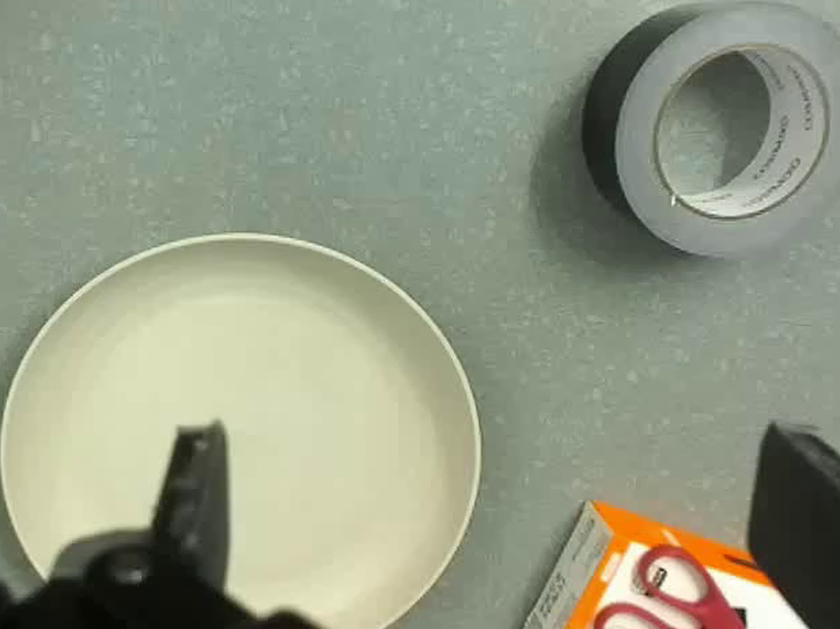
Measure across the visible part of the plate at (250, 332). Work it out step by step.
True span ≈ 24.9 cm
Edge pixels: (18, 373), (478, 475)
Apparent span = √((478 − 18)² + (475 − 373)²) = 471 px
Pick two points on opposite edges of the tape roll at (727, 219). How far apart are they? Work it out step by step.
True span ≈ 12.0 cm
Edge pixels: (724, 3), (724, 256)
Apparent span = 256 − 3 = 253 px
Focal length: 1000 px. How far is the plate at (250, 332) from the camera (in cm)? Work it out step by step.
Depth = focal length × true span / apparent span = 1000 × 24.9 / 471 = 52.9 cm
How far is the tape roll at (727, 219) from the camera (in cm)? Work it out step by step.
Depth = focal length × true span / apparent span = 1000 × 12.0 / 253 = 47.4 cm
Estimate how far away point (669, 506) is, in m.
0.578
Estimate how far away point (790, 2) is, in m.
0.490
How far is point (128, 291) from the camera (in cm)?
51.5
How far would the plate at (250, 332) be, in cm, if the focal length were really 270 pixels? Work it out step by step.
Depth = focal length × true span / apparent span = 270 × 24.9 / 471 = 14.3 cm
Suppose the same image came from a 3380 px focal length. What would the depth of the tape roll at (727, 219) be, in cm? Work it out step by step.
Depth = focal length × true span / apparent span = 3380 × 12.0 / 253 = 160.3 cm
